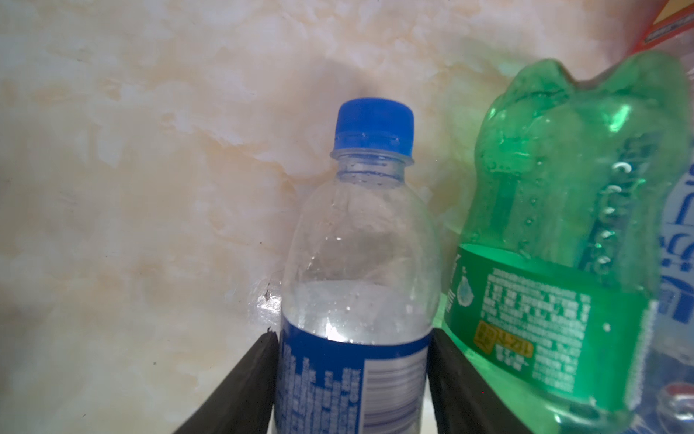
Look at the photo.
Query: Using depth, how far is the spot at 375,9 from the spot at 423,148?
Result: 65 millimetres
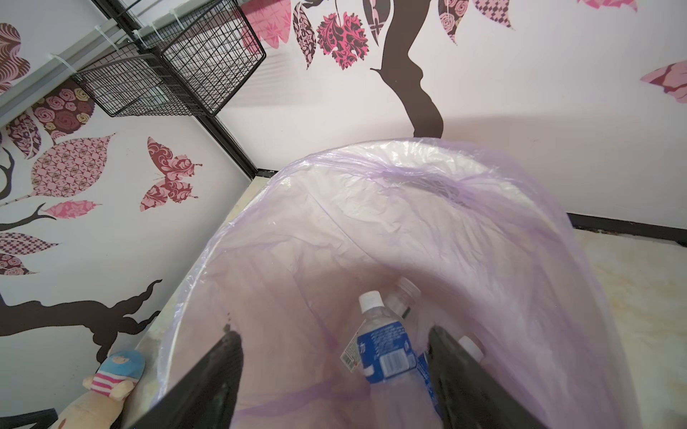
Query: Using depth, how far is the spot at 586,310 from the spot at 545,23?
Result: 303 millimetres
